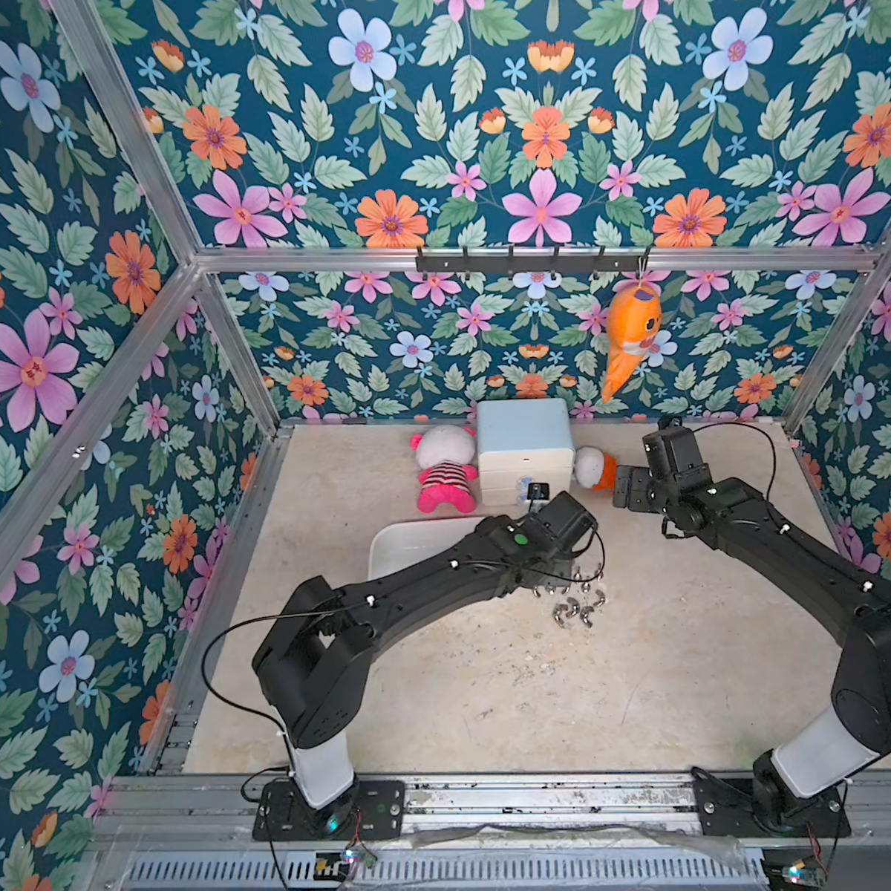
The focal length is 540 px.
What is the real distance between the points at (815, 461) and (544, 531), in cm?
82.1
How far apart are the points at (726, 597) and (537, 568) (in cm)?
50.8
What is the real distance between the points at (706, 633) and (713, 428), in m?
0.376
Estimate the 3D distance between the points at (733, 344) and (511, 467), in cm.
53.8
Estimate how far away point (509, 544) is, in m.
0.603
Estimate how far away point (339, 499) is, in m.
1.102
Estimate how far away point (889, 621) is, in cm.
47.4
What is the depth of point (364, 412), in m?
1.249
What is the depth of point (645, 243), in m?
0.953
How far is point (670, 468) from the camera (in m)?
0.694
